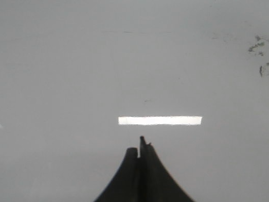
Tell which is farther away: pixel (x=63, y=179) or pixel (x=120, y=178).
pixel (x=63, y=179)
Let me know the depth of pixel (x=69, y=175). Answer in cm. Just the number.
32.7
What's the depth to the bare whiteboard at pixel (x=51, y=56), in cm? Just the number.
34.8
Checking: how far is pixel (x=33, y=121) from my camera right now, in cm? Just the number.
33.6
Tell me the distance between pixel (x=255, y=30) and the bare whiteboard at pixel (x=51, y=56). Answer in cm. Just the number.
28.1
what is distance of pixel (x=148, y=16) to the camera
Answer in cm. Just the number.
35.2
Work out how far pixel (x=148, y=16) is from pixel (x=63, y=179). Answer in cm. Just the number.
24.4
